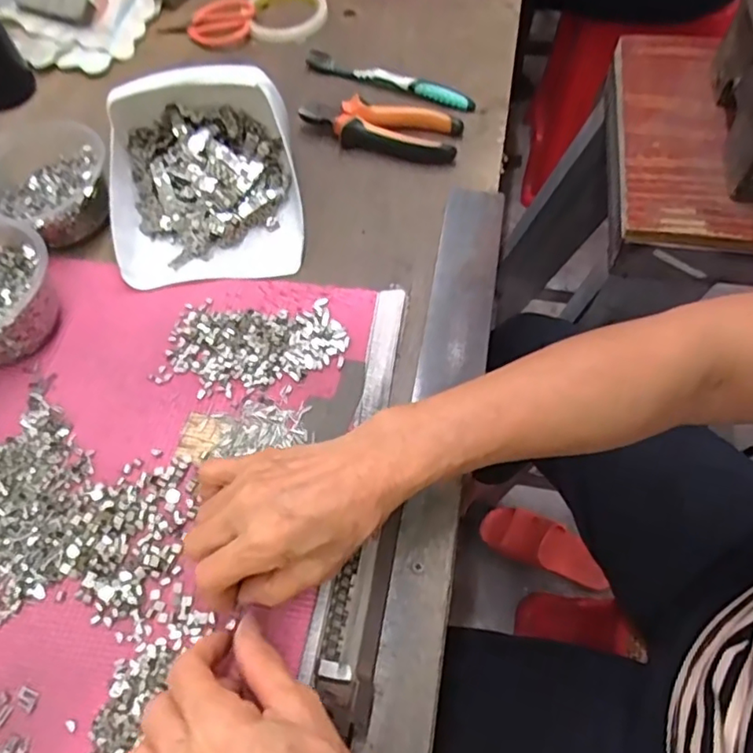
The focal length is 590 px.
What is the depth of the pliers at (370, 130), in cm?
55.6
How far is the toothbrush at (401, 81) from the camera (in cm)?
59.9
